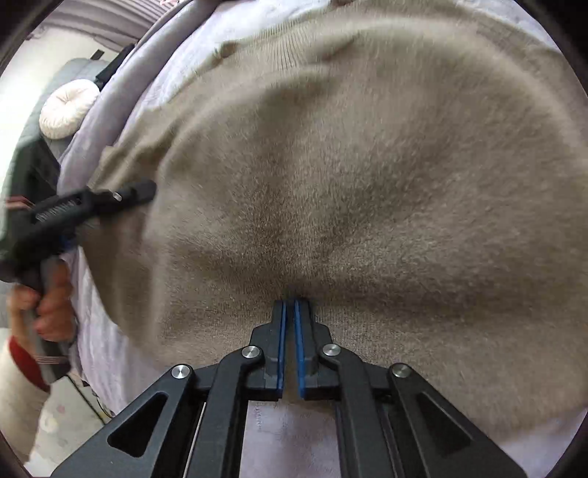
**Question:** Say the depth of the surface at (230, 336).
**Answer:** about 0.121 m

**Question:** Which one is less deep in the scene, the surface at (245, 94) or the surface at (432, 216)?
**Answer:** the surface at (432, 216)

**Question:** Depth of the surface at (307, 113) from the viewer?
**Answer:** about 0.111 m

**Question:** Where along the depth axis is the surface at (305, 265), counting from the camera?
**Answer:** about 0.108 m

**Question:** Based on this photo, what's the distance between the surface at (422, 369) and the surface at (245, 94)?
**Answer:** about 0.187 m

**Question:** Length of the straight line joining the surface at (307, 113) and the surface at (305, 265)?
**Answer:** about 0.085 m

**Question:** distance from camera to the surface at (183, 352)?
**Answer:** about 0.133 m

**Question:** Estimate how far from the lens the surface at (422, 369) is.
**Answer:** about 0.080 m

